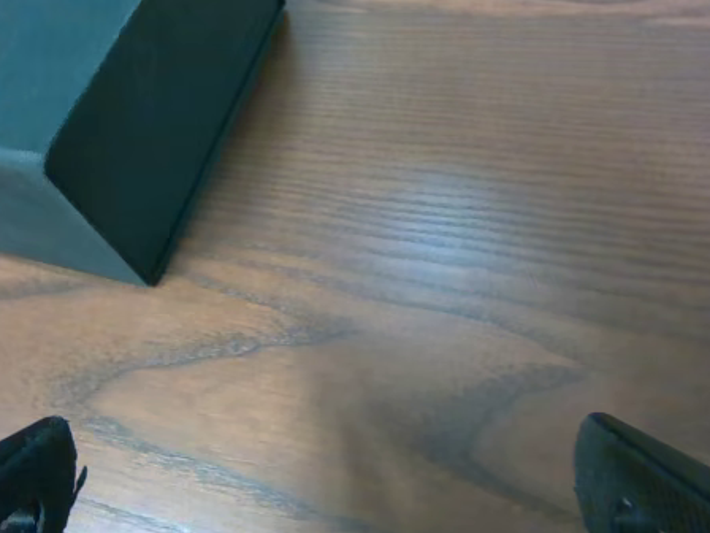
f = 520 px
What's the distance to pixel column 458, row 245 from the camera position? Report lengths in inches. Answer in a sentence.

Pixel column 458, row 245 sits 8.2 inches from the camera.

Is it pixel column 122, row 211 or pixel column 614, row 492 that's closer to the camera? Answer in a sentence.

The nearer to the camera, of pixel column 122, row 211 and pixel column 614, row 492, is pixel column 614, row 492.

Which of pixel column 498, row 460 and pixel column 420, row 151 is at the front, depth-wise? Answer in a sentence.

Between pixel column 498, row 460 and pixel column 420, row 151, the one closer to the camera is pixel column 498, row 460.

